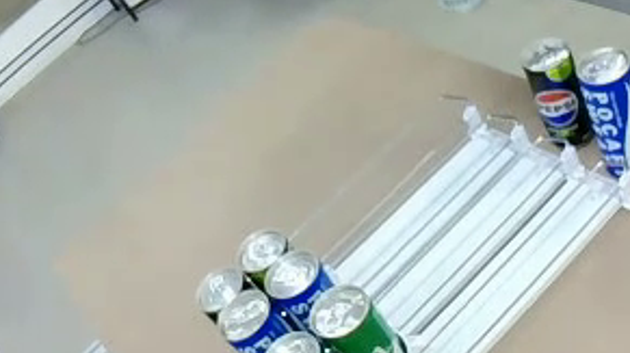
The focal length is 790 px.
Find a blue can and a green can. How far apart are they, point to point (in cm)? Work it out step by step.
Blue can: at (252, 323), depth: about 64.8 cm
Green can: at (347, 321), depth: about 60.7 cm
Gap across the image: about 8.3 cm
Depth gap = 64.8 - 60.7 = 4.1 cm
Total distance = sqrt(gap across the image^2 + depth gap^2) = sqrt(8.3^2 + 4.1^2) = 9.3 cm
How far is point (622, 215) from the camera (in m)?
0.750
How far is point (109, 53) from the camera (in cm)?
384.6
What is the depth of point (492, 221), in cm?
80.4
